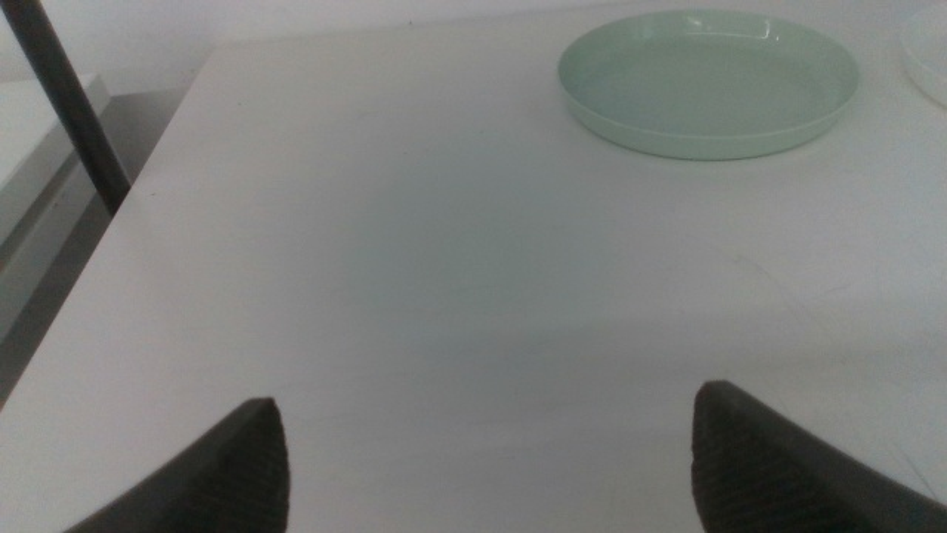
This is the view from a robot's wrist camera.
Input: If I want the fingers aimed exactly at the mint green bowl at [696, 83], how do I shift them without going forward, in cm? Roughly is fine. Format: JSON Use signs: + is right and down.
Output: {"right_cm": 15, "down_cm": -2}
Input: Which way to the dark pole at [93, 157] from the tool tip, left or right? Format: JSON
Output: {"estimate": "left"}
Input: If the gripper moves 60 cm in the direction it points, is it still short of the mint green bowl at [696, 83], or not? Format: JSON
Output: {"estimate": false}
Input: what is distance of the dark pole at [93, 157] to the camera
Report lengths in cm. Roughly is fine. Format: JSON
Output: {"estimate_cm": 41}
